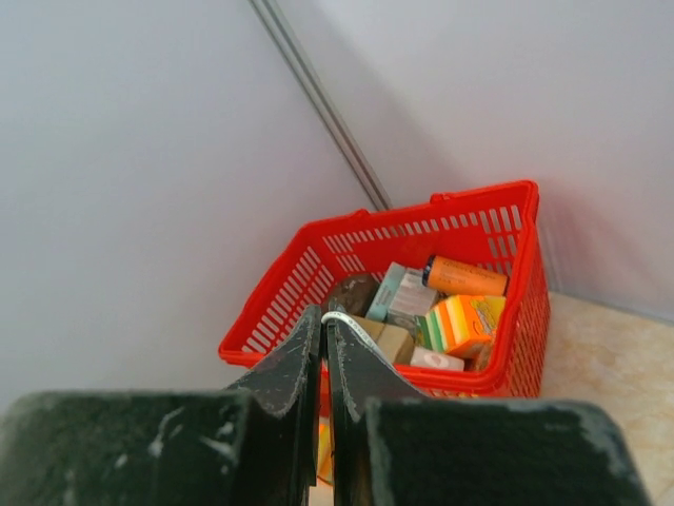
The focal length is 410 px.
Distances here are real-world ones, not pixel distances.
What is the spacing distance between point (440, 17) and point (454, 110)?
0.432 feet

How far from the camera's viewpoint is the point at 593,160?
0.494 metres

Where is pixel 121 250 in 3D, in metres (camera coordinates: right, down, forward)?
(-0.361, -0.010, 0.688)

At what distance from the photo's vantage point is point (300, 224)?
85.8cm

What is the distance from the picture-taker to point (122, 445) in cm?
3.1

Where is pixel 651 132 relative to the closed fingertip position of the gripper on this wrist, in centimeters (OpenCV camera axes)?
(33.0, -14.9, 27.5)

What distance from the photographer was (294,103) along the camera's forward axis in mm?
797

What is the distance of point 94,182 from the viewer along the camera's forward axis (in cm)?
64.8

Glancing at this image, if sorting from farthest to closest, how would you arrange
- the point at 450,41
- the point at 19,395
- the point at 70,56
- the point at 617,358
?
the point at 19,395 → the point at 70,56 → the point at 617,358 → the point at 450,41

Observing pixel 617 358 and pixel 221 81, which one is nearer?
pixel 617 358

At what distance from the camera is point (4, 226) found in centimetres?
59.9

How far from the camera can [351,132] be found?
2.769 ft

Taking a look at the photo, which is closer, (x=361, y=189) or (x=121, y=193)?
(x=121, y=193)

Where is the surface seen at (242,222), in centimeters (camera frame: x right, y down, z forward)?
(-18.0, -6.4, 79.1)

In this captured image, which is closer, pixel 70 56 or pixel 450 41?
pixel 450 41

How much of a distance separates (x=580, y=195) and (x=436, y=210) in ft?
0.651

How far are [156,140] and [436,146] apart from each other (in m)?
0.466

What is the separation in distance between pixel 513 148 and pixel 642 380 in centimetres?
34.9

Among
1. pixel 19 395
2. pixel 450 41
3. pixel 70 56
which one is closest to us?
pixel 450 41

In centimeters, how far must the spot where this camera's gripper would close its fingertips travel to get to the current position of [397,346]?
46.4

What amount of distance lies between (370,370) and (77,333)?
0.741 meters

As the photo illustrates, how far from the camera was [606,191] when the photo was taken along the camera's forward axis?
1.676 ft

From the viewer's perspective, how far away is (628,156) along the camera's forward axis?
0.459 metres

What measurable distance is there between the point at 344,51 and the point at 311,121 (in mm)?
173

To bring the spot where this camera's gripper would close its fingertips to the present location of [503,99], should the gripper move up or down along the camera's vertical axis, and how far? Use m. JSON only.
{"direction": "up", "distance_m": 0.222}

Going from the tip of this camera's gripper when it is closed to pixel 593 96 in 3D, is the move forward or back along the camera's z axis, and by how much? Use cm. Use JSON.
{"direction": "forward", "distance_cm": 29.3}

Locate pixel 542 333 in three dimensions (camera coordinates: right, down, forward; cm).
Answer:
(29.8, 11.1, 59.2)
